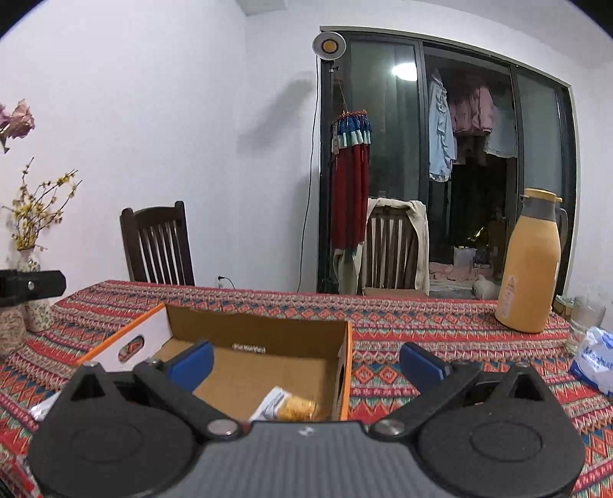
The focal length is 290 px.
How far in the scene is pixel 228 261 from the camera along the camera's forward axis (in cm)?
185.5

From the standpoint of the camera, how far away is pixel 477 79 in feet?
6.19

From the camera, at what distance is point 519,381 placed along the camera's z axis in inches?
2.67

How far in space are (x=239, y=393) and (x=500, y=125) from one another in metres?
3.10

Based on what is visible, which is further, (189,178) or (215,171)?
(215,171)

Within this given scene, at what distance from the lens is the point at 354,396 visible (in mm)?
352

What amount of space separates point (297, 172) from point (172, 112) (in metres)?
1.00

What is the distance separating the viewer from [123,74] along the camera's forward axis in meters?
0.67

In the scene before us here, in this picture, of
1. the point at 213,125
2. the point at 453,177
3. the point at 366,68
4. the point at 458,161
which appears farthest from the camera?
the point at 453,177

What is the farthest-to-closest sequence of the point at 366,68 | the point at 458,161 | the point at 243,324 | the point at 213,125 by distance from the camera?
the point at 458,161
the point at 366,68
the point at 213,125
the point at 243,324

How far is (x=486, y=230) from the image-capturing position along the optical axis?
10.814 ft

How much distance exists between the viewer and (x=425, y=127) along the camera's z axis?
5.786 feet

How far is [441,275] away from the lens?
3.28 m

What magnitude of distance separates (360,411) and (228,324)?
250mm

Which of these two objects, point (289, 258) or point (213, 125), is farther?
point (289, 258)

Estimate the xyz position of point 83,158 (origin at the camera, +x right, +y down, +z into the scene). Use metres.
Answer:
(-0.686, -0.362, 0.612)

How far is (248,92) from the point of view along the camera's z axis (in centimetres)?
169.9

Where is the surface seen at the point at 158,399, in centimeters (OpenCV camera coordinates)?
(-4.1, 3.4, 6.6)

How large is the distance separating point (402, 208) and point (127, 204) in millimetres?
1403

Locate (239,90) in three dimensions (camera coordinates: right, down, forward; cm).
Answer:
(-49.1, -133.6, 168.9)

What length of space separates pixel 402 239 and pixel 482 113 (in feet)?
5.60

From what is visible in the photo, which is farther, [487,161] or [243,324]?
[487,161]

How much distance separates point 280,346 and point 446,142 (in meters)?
2.51
